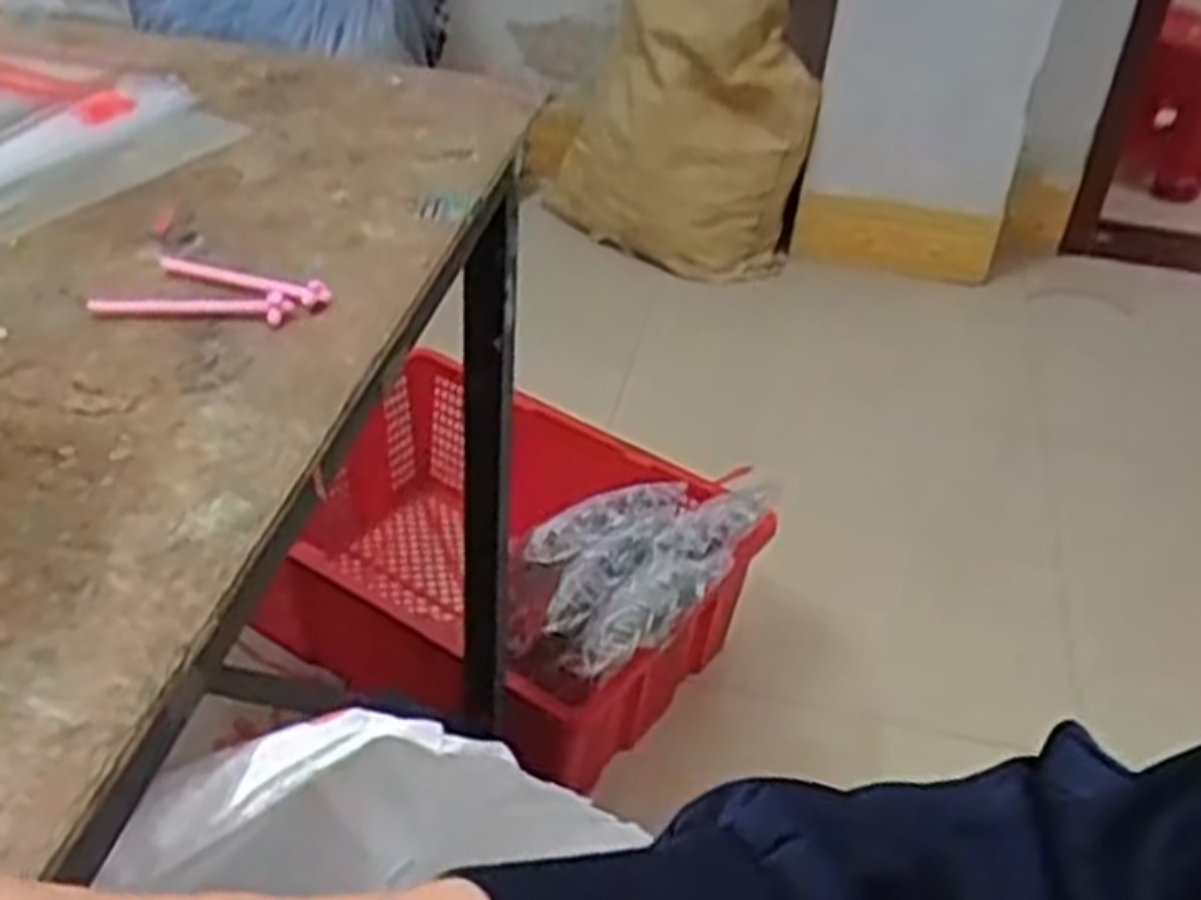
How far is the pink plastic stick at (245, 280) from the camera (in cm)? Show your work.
Opposite edges: (161, 268), (331, 295)
True size: about 8.0 cm
Size in the image = sqrt((331 - 161)^2 + (295 - 268)^2) = 172 px
Focal length: about 1270 px
Depth = focal length * true size / size in the image = 1270 * 8.0 / 172 = 59.1 cm
